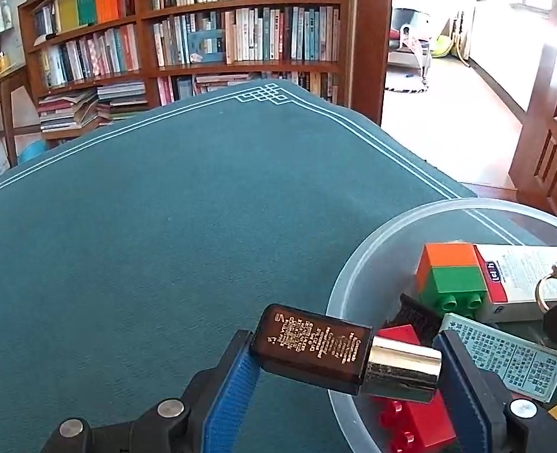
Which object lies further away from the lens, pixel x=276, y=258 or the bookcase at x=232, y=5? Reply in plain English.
The more distant is the bookcase at x=232, y=5.
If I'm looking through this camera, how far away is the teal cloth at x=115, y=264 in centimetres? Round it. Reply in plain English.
Somewhere near 26 centimetres.
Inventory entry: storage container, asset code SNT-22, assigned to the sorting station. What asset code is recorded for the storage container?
The recorded asset code is SNT-22.
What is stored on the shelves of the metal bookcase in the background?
The bookcase appears to be made of brown wood rather than metal, and it holds books.
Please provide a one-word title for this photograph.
Grasp
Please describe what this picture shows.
A gripper holds a small dark brown object with a shiny silver end above a teal surface, beside a clear round container of assorted items, with furniture in the background.
